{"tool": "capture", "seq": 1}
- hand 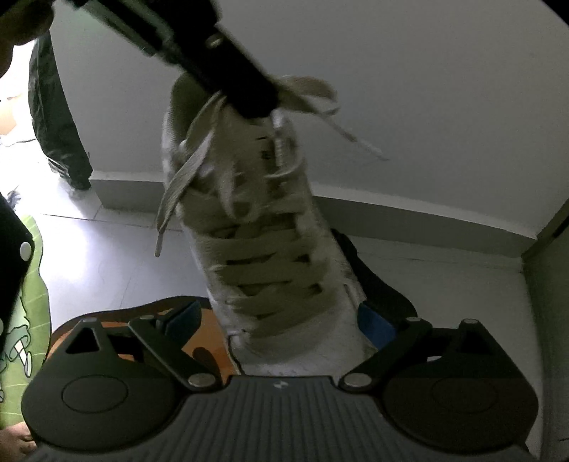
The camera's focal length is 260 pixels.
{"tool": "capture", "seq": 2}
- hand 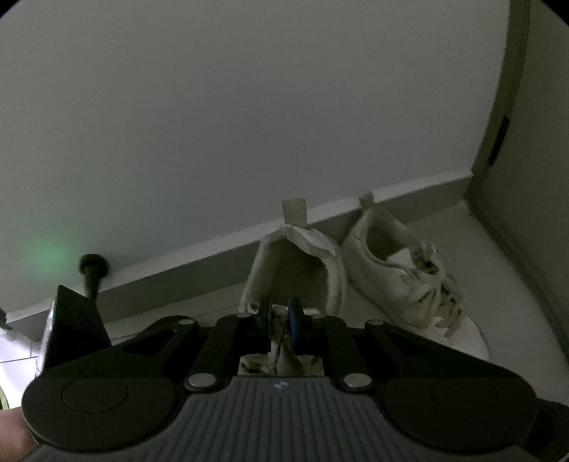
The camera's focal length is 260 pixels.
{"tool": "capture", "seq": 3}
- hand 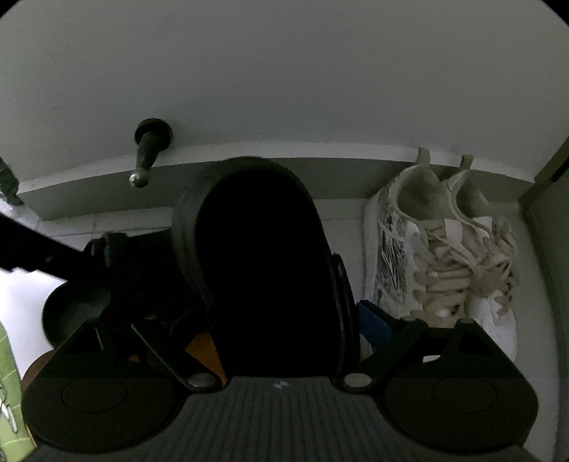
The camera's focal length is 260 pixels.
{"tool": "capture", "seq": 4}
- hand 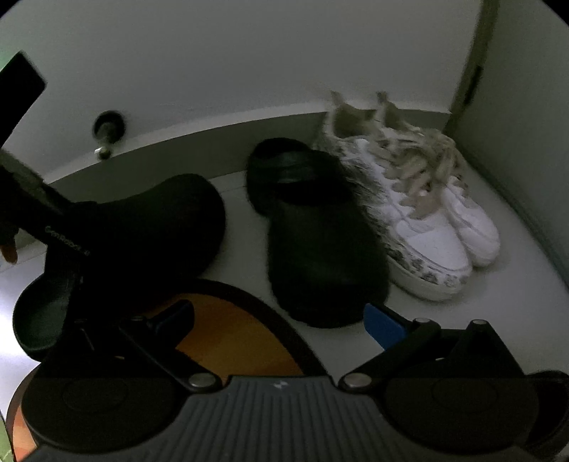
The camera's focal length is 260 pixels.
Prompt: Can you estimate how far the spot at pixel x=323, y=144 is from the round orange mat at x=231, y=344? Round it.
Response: approx. 26 cm

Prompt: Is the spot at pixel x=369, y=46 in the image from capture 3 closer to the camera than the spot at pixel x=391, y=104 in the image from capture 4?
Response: yes

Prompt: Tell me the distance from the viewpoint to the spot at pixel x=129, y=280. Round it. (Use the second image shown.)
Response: approx. 29 cm

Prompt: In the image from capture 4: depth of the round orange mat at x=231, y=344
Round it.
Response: approx. 22 cm

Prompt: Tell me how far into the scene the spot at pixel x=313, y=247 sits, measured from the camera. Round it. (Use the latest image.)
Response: approx. 21 cm

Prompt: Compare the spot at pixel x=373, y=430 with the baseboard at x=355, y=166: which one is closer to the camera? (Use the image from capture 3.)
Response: the spot at pixel x=373, y=430

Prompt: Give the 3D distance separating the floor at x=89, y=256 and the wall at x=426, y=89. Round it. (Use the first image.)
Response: approx. 55 cm

